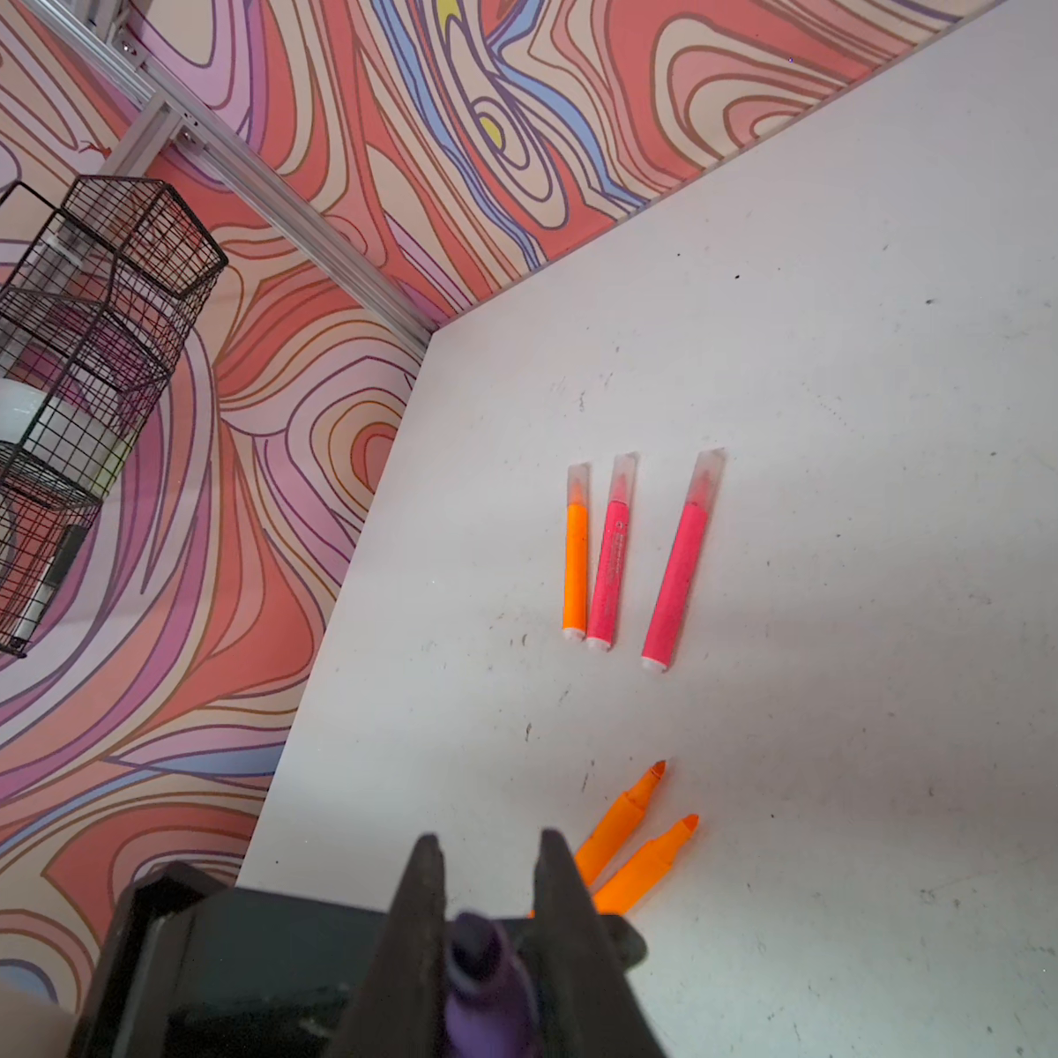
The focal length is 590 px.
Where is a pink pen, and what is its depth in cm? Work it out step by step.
Location: (706, 472)
Endpoints: (652, 670), (715, 450)
Span in the image = sqrt((715 - 652)^2 + (670 - 450)^2) = 229 px
Physical span: about 14.1 cm
Distance = focal length * physical span / span in the image = 590 * 14.1 / 229 = 36.3 cm
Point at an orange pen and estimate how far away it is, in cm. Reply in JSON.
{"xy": [636, 879], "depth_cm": 29.9}
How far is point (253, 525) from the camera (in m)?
0.683
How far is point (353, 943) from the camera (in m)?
0.115
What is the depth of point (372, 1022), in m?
0.061
